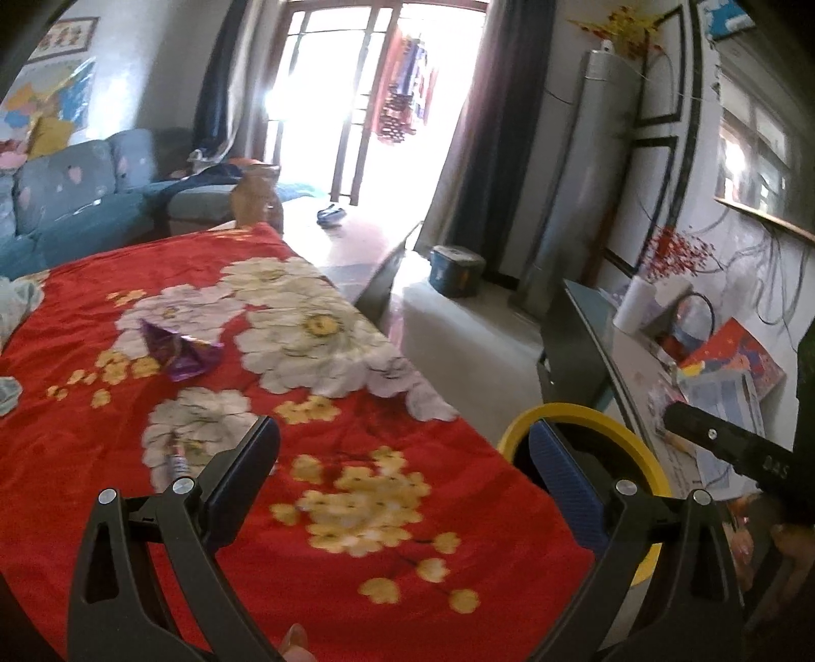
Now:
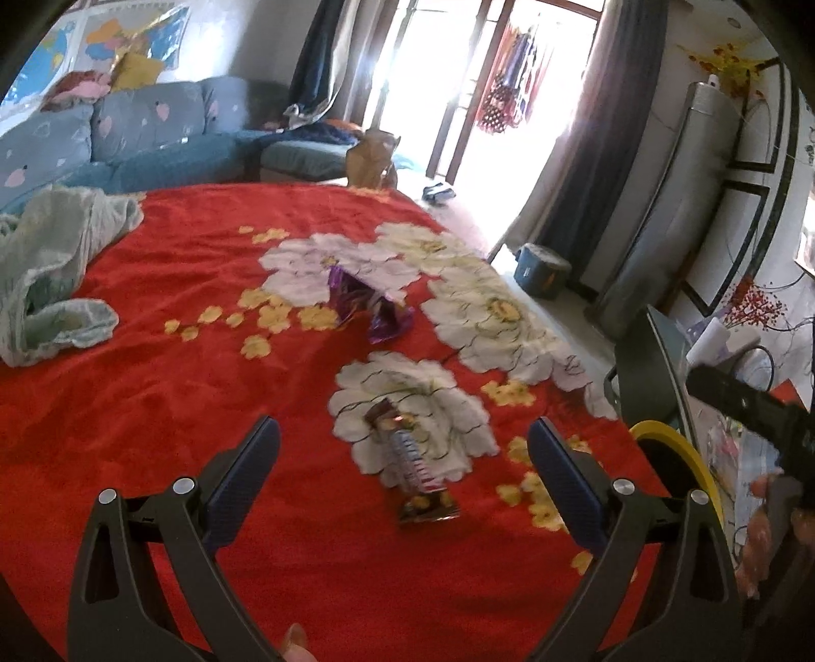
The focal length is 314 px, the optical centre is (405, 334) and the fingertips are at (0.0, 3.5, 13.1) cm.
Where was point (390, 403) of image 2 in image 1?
[175, 432]
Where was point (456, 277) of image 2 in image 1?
[280, 302]
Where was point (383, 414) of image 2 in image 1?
[170, 442]
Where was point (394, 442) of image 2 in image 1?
[171, 465]
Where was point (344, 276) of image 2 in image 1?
[149, 328]
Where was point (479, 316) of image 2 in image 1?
[291, 337]
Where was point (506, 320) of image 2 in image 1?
[320, 335]
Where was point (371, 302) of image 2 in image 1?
[176, 346]
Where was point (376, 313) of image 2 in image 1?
[178, 355]
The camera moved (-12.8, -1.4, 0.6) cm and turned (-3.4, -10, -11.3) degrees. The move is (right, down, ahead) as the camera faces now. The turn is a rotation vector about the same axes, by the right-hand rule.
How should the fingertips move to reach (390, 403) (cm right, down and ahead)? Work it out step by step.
Same point in image 1: (175, 432)
Lens distortion: too large to triangulate
Depth by eye ~ 18.7 cm
Right of the camera = (x - centre x) * depth / focal length = (390 - 405) * 18.7 / 314 = -0.9 cm
Down from the camera = (y - centre y) * depth / focal length = (403 - 334) * 18.7 / 314 = 4.1 cm
From the fingertips = (right, down, depth) - fingertips = (-0.9, 4.1, 18.7) - (0.0, 3.5, 13.1) = (-0.9, 0.6, 5.6) cm
Between the fingers? no
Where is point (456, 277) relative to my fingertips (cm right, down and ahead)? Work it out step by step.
Same point in image 1: (280, 302)
Lens distortion: too large to triangulate
Depth by eye ~ 35.2 cm
Right of the camera = (x - centre x) * depth / focal length = (456 - 405) * 35.2 / 314 = 5.7 cm
Down from the camera = (y - centre y) * depth / focal length = (277 - 334) * 35.2 / 314 = -6.4 cm
From the fingertips = (right, down, depth) - fingertips = (5.7, -6.4, 35.2) - (0.0, 3.5, 13.1) = (5.7, -9.9, 22.1) cm
Between the fingers? no
